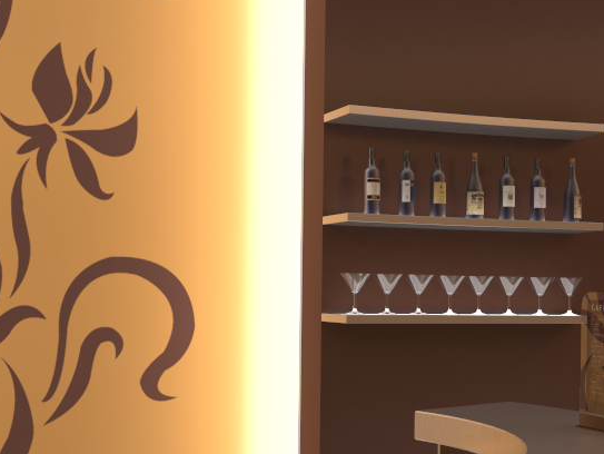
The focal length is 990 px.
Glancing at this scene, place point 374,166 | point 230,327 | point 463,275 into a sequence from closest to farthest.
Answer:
1. point 374,166
2. point 463,275
3. point 230,327

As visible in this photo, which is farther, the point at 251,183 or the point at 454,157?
the point at 251,183

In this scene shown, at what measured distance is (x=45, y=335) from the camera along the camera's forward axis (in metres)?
4.41

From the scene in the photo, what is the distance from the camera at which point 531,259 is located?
4.65m

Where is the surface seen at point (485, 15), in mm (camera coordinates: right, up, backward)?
(851, 979, -4659)

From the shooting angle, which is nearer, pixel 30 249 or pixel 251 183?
pixel 30 249

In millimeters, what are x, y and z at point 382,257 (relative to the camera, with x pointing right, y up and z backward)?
(358, -138, -4417)

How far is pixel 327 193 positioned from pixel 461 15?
1072 millimetres

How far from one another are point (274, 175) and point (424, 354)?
49.3 inches

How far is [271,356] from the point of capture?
16.4 feet

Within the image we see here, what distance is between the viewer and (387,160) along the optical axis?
445 centimetres

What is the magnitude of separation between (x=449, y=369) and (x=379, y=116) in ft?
3.99

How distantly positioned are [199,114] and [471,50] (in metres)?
1.33

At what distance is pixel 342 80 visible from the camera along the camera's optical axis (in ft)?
14.4

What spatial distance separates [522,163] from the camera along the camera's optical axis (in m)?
4.67

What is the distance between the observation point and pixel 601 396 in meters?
2.94

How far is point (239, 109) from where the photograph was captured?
4.99m

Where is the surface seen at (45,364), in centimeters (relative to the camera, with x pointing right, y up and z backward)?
(-116, -62, -441)

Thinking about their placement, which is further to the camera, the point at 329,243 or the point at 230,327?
the point at 230,327

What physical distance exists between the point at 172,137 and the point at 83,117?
1.46 feet

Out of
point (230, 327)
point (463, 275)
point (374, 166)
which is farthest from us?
point (230, 327)

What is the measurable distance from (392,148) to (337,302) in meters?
0.74

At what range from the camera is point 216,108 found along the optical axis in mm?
4925
